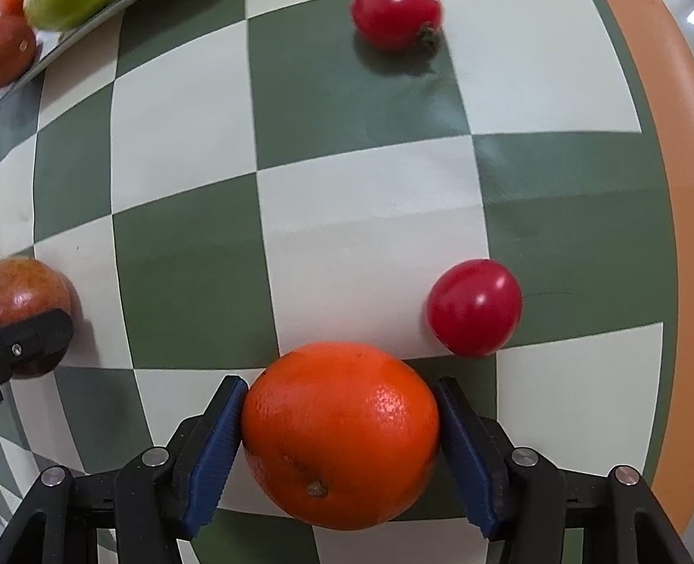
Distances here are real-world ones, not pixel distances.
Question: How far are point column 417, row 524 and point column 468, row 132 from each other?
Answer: About 15.6 cm.

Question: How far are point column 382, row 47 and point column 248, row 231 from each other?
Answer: About 8.5 cm.

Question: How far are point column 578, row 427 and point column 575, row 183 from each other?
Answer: About 9.2 cm.

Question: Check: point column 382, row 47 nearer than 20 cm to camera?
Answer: Yes.

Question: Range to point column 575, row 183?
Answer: About 11.1 cm.

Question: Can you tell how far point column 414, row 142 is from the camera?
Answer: About 12.1 cm.

